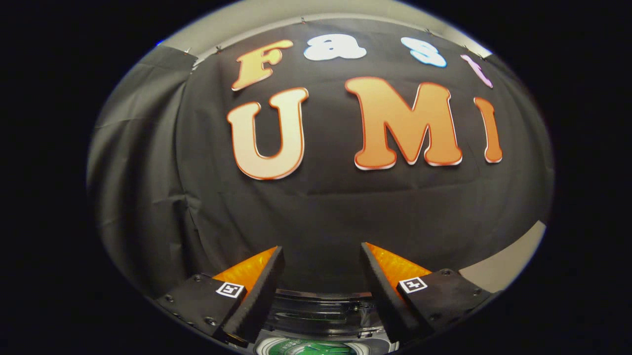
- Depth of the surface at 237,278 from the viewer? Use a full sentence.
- Along the camera's viewing axis, the surface at 237,278 is 78 mm out.
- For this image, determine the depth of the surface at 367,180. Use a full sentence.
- The estimated depth of the surface at 367,180 from the camera is 423 mm.
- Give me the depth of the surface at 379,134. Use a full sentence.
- The surface at 379,134 lies at roughly 403 mm from the camera.
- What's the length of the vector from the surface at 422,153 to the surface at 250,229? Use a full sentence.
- The real-world distance between the surface at 422,153 and the surface at 250,229 is approximately 651 mm.
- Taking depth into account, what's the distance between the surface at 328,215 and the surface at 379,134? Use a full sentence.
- Measured in 3D, the distance from the surface at 328,215 to the surface at 379,134 is 303 mm.
